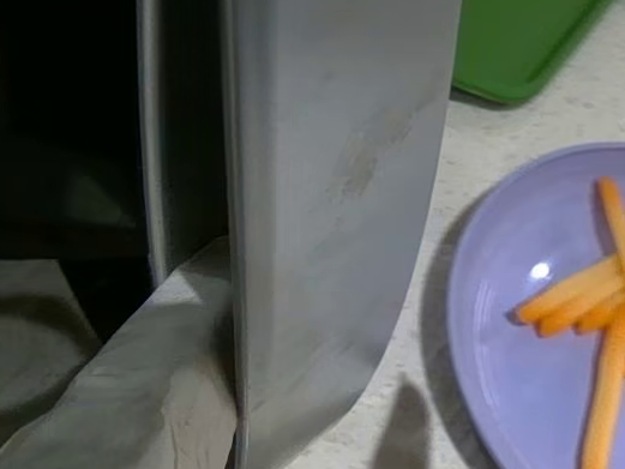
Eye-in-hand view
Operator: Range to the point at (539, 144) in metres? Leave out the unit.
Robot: 0.363
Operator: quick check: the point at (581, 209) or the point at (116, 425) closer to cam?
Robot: point at (116, 425)
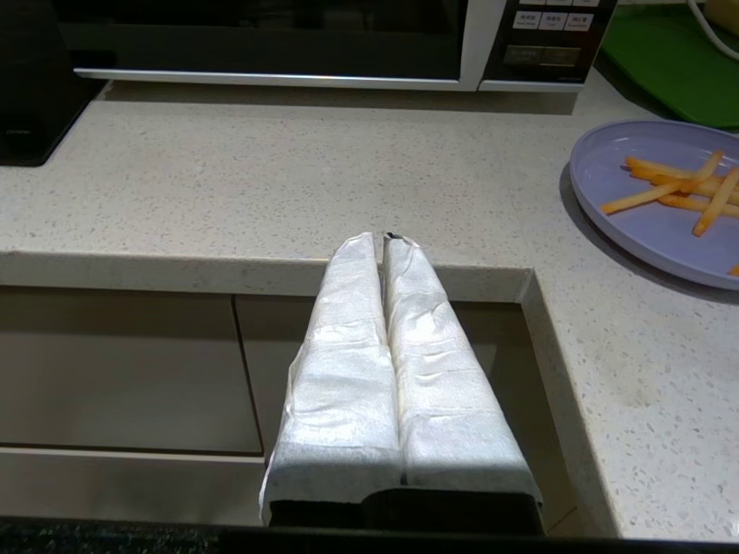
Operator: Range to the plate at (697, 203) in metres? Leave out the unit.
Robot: 0.391
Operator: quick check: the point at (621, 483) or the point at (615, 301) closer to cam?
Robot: point at (621, 483)
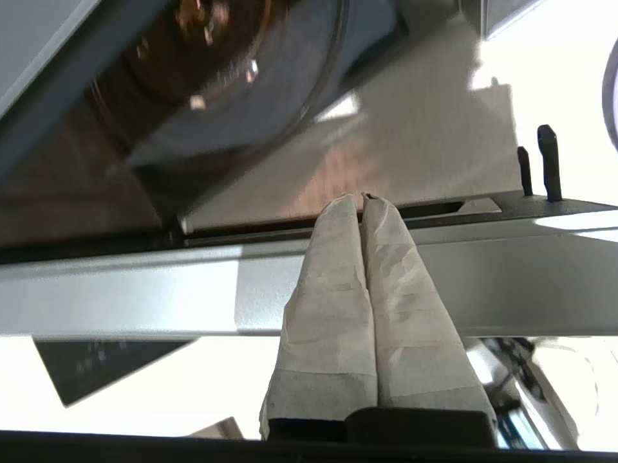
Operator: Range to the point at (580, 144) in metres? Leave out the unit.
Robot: 0.330
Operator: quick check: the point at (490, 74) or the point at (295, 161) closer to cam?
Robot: point at (490, 74)
